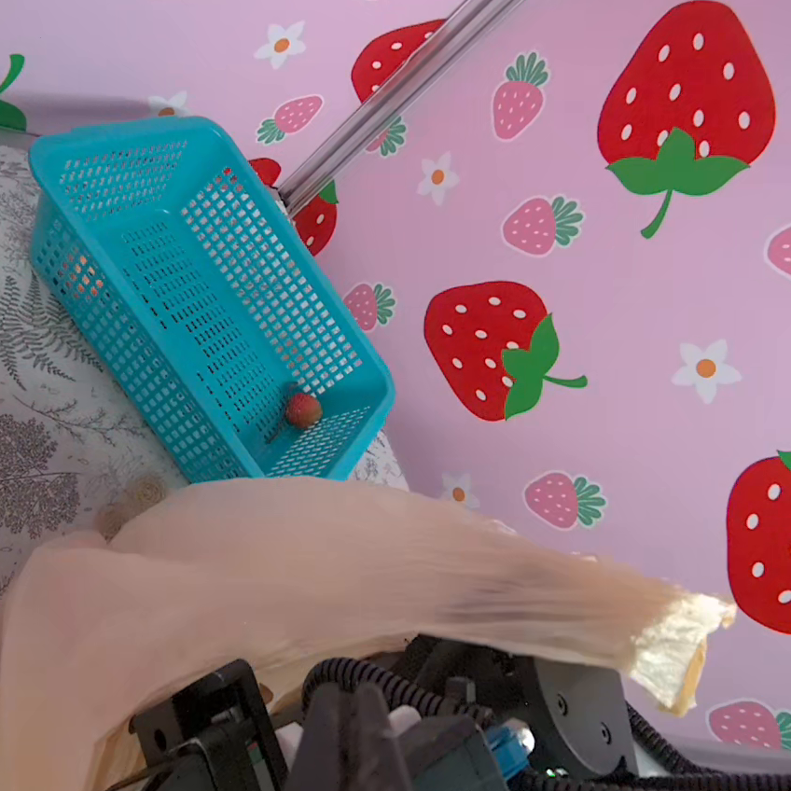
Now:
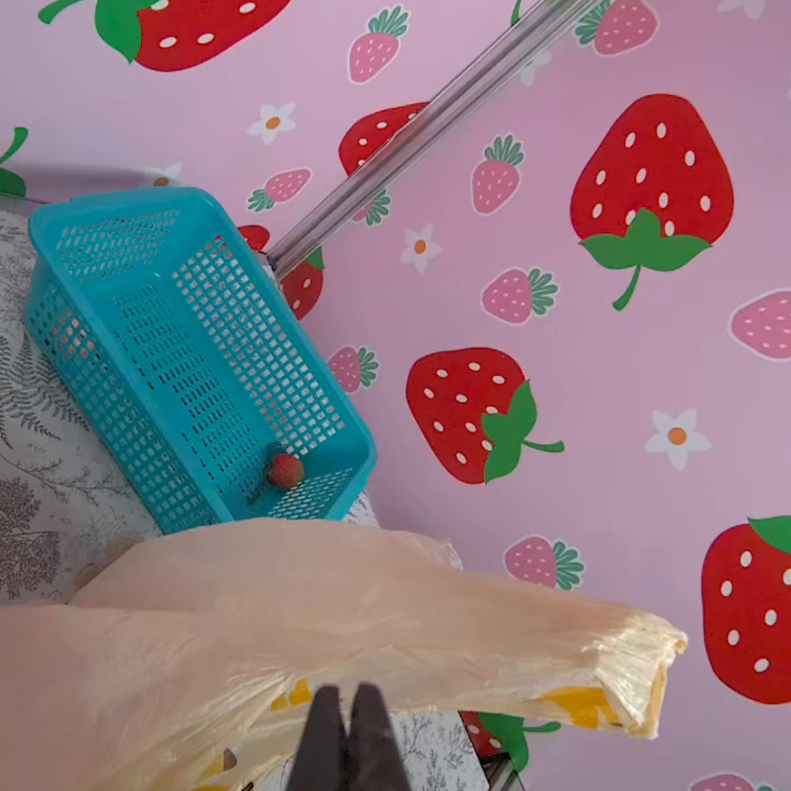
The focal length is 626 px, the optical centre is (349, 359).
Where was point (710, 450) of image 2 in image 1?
[740, 381]
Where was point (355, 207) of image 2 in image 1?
[370, 136]
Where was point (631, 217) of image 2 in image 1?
[662, 138]
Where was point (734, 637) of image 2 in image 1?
[758, 569]
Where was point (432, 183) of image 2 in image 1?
[450, 108]
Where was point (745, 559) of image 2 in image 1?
[773, 492]
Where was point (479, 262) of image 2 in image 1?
[500, 192]
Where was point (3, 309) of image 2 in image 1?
[9, 248]
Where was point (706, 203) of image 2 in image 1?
[745, 120]
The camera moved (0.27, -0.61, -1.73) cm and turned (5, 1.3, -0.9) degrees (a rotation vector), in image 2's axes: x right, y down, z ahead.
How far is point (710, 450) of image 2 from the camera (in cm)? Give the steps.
Same point in image 1: (740, 381)
Lens distortion: small
Corrected for the turn = (740, 381) rotated by (-5, -1.3, 0.9) degrees = (722, 441)
Shift in x = 722 - 710 = 12 px
Pixels from centre = 722 - 349 = 373 px
Depth = (focal length * move right - pixels from centre * move ahead) / shift = (626 * 0.27 - 373 * (-1.73)) / 12 = (169.02 - (-645.29)) / 12 = 814.31 / 12 = 67.9 cm
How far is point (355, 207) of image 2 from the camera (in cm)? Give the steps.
Same point in image 1: (370, 136)
Lens distortion: small, but non-square pixels can throw off triangulation
Estimated depth ≈ 93.1 cm
